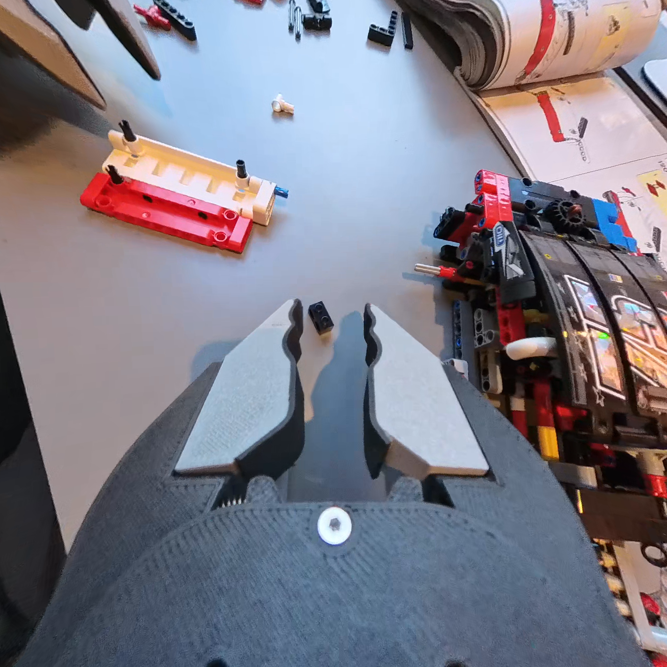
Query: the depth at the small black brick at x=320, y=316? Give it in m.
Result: That's 0.156 m.
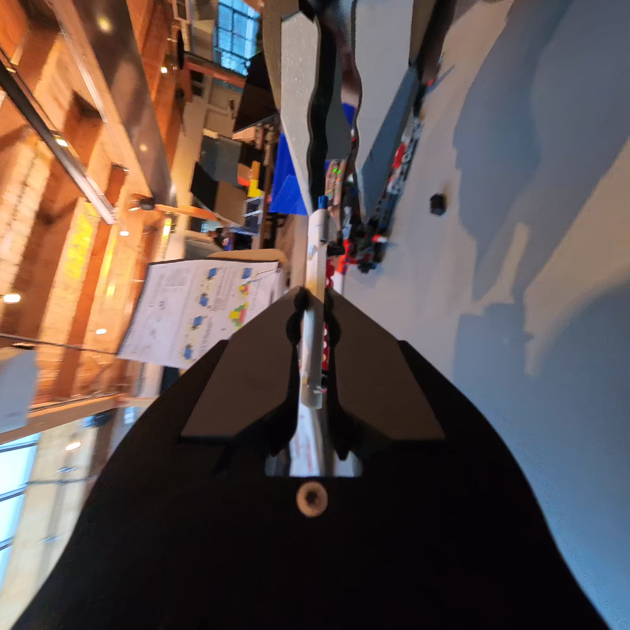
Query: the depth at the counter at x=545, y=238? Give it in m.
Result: That's 0.152 m.
